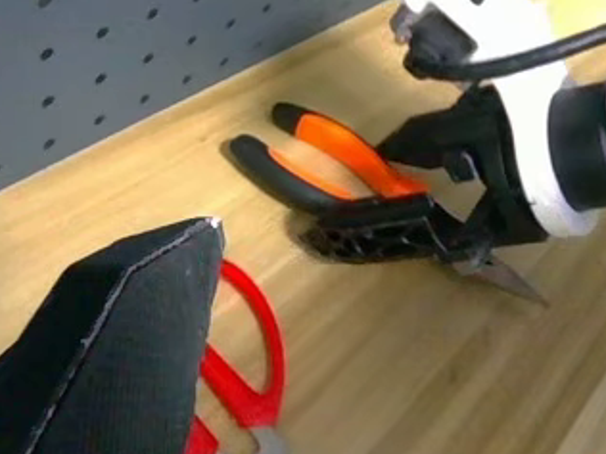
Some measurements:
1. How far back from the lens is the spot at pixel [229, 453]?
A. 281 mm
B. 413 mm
A
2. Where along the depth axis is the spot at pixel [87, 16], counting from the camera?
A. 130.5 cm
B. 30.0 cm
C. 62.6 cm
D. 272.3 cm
B
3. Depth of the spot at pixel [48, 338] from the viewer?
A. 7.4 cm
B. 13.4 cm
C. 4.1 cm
A
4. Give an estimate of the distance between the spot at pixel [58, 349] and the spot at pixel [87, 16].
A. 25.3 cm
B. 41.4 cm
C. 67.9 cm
A
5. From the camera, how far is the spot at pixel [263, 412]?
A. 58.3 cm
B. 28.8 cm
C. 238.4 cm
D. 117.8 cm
B
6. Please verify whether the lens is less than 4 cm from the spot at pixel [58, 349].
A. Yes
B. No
B
